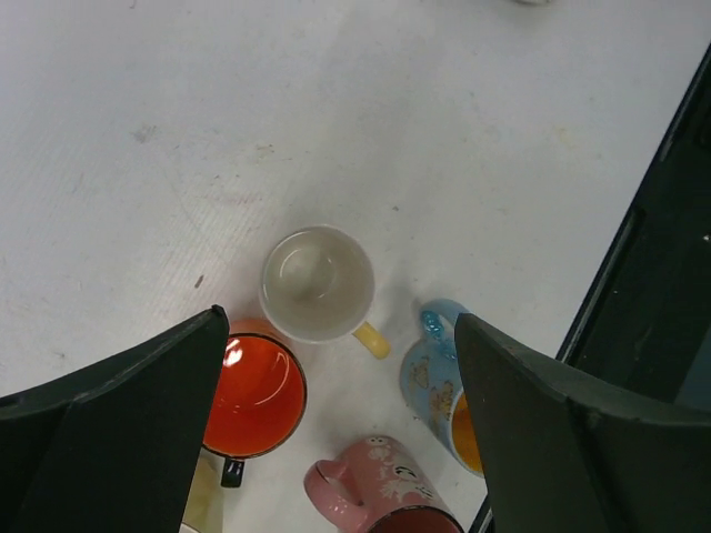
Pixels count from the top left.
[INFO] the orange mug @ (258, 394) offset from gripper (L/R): 7.9 cm left
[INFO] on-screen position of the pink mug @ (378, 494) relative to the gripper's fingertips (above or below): below
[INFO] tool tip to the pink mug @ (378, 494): 22.3 cm
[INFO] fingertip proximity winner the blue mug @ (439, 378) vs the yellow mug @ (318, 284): the blue mug
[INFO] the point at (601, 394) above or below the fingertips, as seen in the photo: below
